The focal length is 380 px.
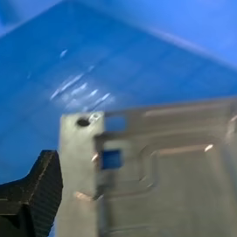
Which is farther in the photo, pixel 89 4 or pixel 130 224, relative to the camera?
pixel 89 4

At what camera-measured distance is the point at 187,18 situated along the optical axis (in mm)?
310

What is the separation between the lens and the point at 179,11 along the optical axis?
0.312 m

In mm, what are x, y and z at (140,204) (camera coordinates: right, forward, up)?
(13, 224, -52)

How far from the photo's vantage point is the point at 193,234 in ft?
0.676

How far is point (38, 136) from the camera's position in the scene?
27.6 centimetres

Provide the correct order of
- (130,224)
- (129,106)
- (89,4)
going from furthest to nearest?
(89,4), (129,106), (130,224)

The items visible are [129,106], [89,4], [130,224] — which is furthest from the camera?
[89,4]

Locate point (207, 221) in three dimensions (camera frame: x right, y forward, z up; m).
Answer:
(0.051, 0.210, -0.059)

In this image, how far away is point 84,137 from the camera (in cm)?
25.2

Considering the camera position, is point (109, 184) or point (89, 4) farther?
point (89, 4)

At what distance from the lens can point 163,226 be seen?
213 mm

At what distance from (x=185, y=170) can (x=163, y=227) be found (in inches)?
1.65

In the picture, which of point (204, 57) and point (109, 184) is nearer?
point (109, 184)

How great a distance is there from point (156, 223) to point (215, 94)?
0.382 ft

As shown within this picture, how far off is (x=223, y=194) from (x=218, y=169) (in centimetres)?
1.9

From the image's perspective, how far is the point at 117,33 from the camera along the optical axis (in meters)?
0.349

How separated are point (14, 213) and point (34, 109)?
0.184 metres

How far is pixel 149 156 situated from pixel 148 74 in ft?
0.280

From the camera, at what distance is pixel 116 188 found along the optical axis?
0.233m

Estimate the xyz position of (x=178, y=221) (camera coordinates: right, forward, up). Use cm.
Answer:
(3.4, 21.3, -5.9)

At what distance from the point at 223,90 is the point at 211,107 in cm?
4.4

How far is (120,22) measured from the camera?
0.362 meters
